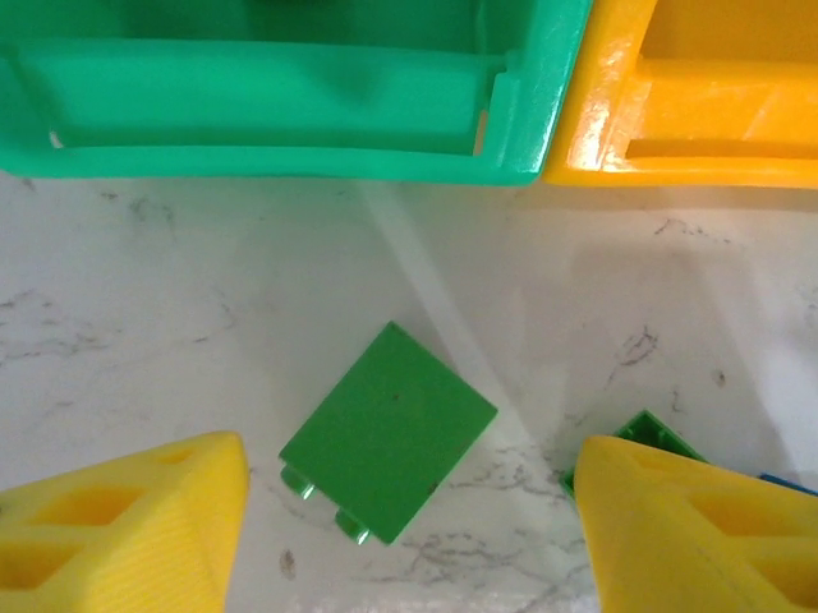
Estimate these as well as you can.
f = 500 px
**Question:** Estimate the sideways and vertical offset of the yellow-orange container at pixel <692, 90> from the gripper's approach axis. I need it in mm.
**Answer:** Shift 57 mm to the right and 61 mm up.

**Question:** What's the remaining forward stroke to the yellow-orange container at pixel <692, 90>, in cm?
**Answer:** Approx. 4.4 cm.

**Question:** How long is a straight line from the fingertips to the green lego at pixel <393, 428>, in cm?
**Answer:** 1.4 cm.

